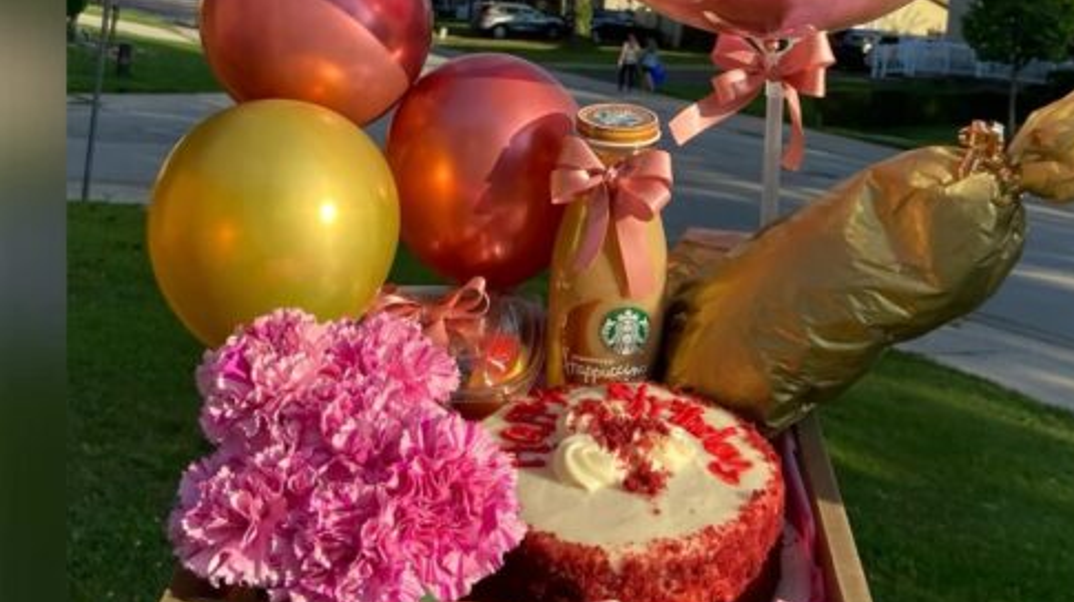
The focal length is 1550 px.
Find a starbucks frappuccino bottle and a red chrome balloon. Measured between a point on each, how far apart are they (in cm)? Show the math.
Starbucks frappuccino bottle: pixel (610, 248), depth: about 85.0 cm
Red chrome balloon: pixel (315, 12), depth: about 88.0 cm
Gap across the image: about 21.3 cm
Depth gap = 88.0 - 85.0 = 3.0 cm
Distance = sqrt(gap across the image^2 + depth gap^2) = sqrt(21.3^2 + 3.0^2) = 21.5 cm
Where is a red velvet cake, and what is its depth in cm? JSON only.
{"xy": [638, 499], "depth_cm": 74.8}
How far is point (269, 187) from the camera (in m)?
0.813
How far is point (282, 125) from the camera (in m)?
0.833
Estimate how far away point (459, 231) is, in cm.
89.2
